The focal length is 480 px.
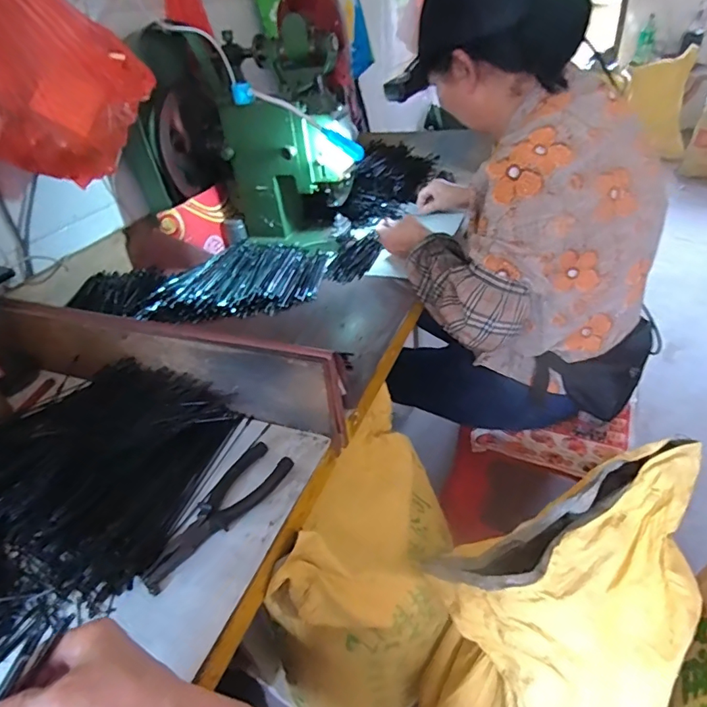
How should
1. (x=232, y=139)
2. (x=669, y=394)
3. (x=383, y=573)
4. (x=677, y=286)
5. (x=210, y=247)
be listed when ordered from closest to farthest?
(x=383, y=573) → (x=232, y=139) → (x=210, y=247) → (x=669, y=394) → (x=677, y=286)

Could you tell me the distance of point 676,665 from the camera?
0.62 meters

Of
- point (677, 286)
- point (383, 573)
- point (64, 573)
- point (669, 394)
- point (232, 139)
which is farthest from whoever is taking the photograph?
point (677, 286)

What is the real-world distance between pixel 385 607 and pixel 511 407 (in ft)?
1.37

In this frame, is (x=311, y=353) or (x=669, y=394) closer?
(x=311, y=353)

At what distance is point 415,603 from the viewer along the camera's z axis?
25.16 inches

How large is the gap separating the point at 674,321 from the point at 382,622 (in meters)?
2.08

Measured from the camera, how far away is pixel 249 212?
3.498 ft

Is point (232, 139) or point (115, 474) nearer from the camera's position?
point (115, 474)

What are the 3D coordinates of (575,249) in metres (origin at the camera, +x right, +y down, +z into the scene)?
(0.305, -0.144, 0.657)

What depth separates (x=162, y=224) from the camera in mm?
988

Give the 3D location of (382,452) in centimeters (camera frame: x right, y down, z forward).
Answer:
(4.7, 15.8, 76.1)

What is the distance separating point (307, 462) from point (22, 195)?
71.0 centimetres

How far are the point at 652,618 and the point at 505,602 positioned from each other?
0.23 meters

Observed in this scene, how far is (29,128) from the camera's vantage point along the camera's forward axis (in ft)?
2.22

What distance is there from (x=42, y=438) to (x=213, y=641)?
0.957 ft

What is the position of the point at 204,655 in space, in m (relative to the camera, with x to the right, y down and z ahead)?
(-0.132, 0.268, 0.423)

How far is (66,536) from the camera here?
48.6cm

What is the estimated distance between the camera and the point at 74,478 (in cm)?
50.6

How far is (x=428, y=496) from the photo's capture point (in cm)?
79.3

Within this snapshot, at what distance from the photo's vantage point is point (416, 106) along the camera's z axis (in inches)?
99.22

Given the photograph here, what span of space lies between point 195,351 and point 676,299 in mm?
2401

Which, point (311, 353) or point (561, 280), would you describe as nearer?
point (311, 353)
